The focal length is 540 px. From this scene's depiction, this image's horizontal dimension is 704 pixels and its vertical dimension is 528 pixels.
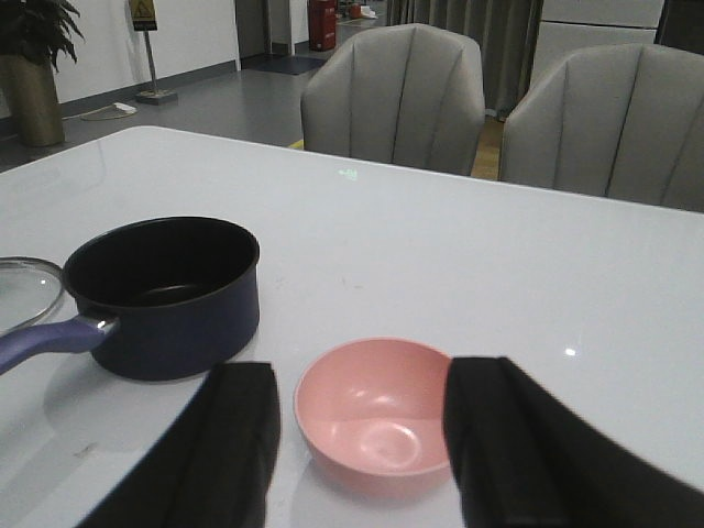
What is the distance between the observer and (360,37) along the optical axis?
55.58 inches

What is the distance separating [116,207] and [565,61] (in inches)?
38.69

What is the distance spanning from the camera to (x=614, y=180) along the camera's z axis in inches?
48.32

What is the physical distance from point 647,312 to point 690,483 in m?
0.223

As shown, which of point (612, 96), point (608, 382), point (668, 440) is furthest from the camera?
point (612, 96)

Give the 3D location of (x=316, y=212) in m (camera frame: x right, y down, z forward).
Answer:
(-0.048, -0.056, 0.788)

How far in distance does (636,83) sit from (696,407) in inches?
36.74

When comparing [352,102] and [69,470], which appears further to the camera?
[352,102]

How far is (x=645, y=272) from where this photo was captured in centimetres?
65.0

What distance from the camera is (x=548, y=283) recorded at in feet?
2.054

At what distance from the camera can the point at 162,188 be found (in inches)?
33.87

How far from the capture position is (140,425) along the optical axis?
1.421ft

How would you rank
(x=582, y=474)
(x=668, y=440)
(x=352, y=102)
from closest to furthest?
(x=582, y=474) → (x=668, y=440) → (x=352, y=102)

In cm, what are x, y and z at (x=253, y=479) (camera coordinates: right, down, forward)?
(-1.4, 3.4, 8.1)

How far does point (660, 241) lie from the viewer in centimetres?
71.8

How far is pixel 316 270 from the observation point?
2.124 ft

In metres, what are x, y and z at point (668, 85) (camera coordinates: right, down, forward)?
(0.665, -0.346, 1.138)

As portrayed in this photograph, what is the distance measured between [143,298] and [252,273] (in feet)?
0.522

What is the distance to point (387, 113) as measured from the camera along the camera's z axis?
143.5 cm

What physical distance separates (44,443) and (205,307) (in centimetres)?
15.5

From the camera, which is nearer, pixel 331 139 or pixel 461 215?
pixel 461 215

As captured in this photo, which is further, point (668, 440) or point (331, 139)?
point (331, 139)

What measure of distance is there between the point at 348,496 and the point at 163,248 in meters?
0.327
